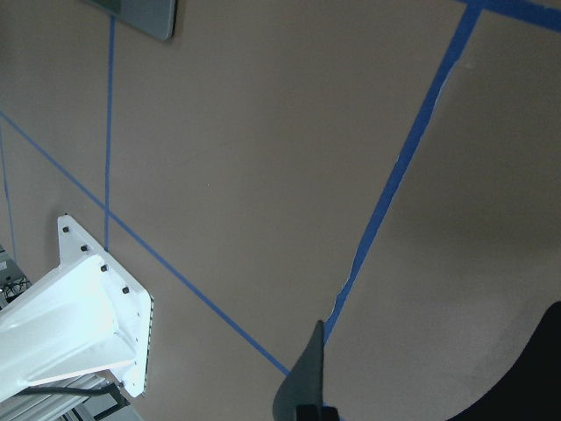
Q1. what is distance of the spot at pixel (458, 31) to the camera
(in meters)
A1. 0.25 metres

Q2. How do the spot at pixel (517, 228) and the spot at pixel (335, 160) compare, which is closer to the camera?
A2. the spot at pixel (517, 228)

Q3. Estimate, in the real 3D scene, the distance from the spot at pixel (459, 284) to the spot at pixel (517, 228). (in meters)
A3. 0.06 metres

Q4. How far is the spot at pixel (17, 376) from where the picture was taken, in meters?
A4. 0.60 metres

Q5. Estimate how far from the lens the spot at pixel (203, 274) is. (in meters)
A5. 0.50 metres

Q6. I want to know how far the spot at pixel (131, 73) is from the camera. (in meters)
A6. 0.47 metres

